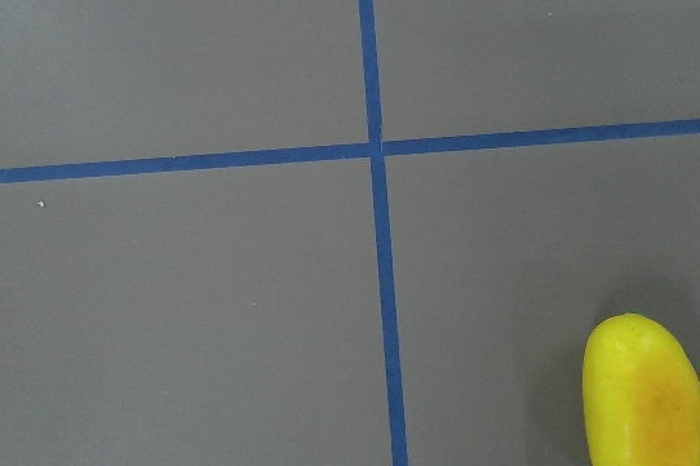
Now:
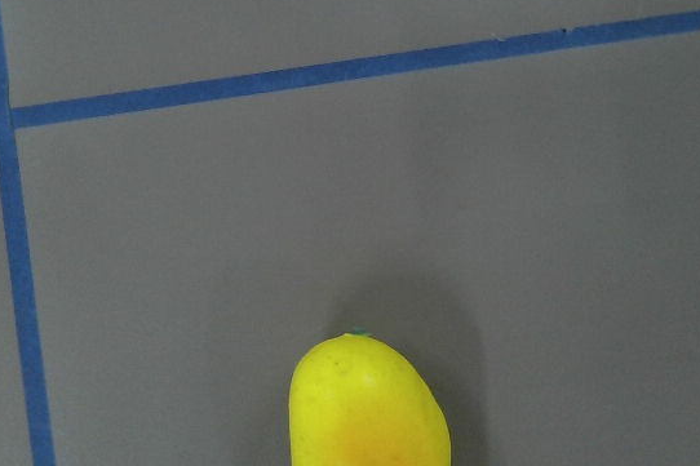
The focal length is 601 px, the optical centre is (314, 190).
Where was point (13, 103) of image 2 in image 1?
[384, 138]
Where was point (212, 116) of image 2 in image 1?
[521, 157]
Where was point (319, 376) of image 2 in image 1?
[621, 336]
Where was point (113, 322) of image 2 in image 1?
[445, 293]
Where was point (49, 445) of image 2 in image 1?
[397, 374]
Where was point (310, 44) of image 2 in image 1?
[593, 111]
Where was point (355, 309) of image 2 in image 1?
[617, 300]
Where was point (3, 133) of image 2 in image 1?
[376, 158]
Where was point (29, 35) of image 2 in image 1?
[397, 93]
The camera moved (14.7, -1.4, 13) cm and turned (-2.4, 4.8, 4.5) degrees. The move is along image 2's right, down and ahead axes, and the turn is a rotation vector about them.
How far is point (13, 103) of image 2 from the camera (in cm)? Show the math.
Same point in image 1: (384, 138)
Lens distortion: small
Corrected for the turn = (384, 138) rotated by (2.4, -4.8, -4.5) degrees = (328, 110)
Shift in x = 328 - 13 = 315 px
Pixels from centre = 328 - 314 = 14 px
Depth = (focal length * move right - pixels from centre * move ahead) / shift = (601 * 14.7 - 14 * 13) / 315 = (8834.7 - 182) / 315 = 8652.7 / 315 = 27.5 cm
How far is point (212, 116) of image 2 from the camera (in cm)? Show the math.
Same point in image 1: (521, 157)
Lens distortion: small
Corrected for the turn = (521, 157) rotated by (2.4, -4.8, -4.5) degrees = (463, 119)
Shift in x = 463 - 212 = 251 px
Pixels from centre = 463 - 314 = 149 px
Depth = (focal length * move right - pixels from centre * move ahead) / shift = (601 * 14.7 - 149 * 13) / 251 = (8834.7 - 1937) / 251 = 6897.7 / 251 = 27.5 cm
